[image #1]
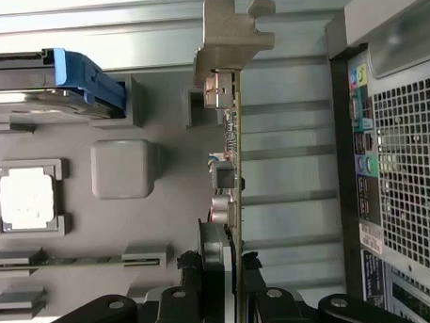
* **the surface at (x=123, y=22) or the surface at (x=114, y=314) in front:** The surface at (x=114, y=314)
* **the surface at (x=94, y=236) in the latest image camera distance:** 31.9 centimeters
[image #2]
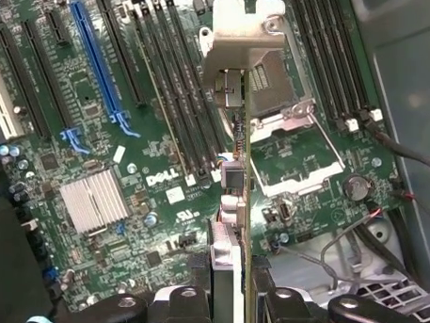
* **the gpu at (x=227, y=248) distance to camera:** 14.2 centimeters
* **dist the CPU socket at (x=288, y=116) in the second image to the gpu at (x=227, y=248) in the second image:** 18.1 centimeters
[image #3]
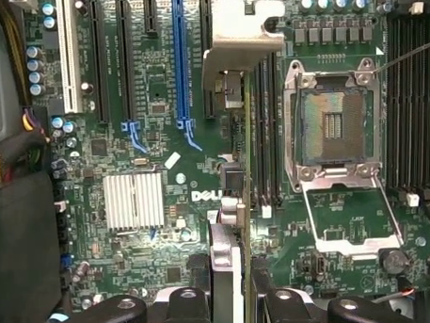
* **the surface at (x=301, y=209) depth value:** 30.2 centimeters
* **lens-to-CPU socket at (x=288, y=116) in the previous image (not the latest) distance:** 30.0 centimeters
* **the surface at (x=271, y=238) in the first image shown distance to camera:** 33.1 centimeters
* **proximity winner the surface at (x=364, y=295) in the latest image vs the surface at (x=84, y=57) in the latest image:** The surface at (x=84, y=57) in the latest image
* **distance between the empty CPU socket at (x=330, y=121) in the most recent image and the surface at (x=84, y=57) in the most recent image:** 19.6 centimeters
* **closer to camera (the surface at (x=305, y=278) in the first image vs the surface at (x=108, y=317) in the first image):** The surface at (x=108, y=317) in the first image
